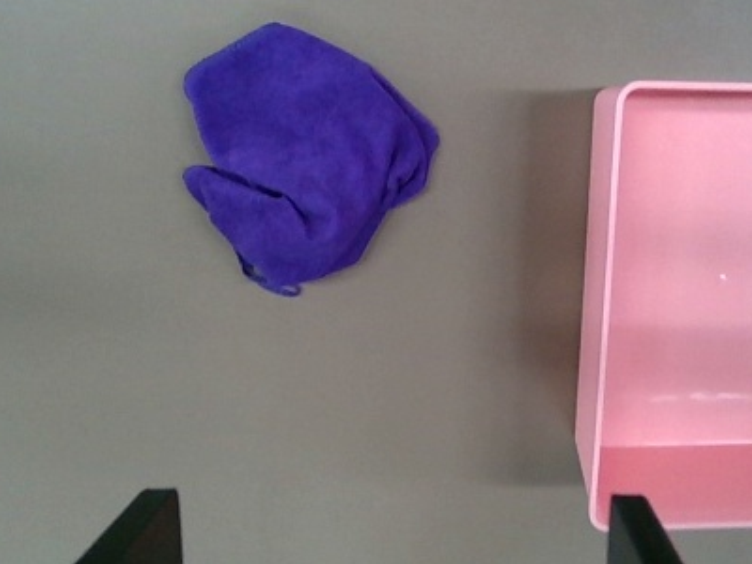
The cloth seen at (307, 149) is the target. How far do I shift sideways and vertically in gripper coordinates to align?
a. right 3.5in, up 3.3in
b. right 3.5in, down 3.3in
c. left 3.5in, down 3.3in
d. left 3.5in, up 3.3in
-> d.
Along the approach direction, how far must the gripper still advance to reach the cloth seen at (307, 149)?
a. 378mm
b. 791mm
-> a.
